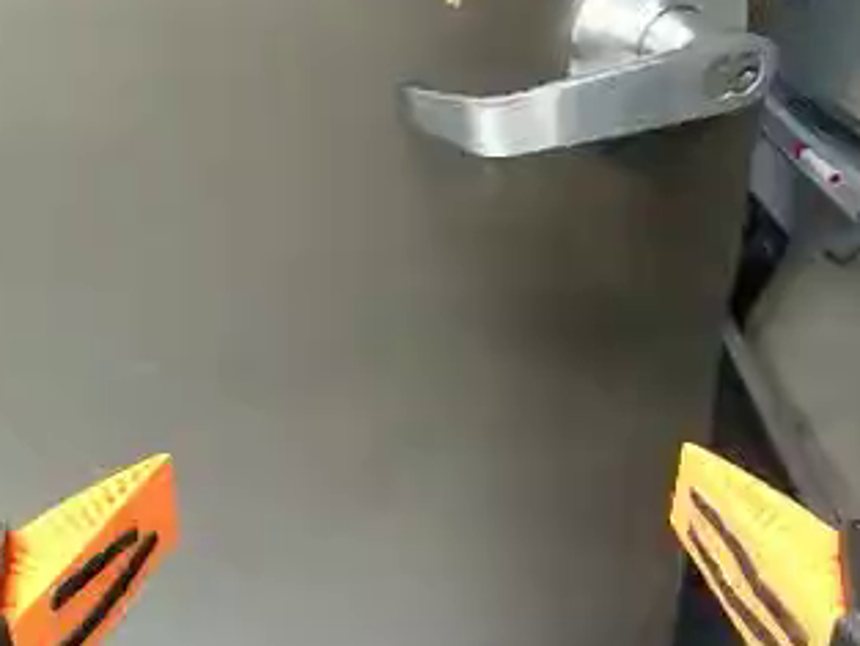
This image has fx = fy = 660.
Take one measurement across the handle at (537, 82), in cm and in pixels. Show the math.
True size ~ 15.3 cm
Edge pixels: (420, 130), (746, 0)
Size in pixels = sqrt((746 - 420)**2 + (130 - 0)**2) = 351 px
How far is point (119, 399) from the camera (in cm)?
31.6
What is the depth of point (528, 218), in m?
0.319
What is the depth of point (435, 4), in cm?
25.9
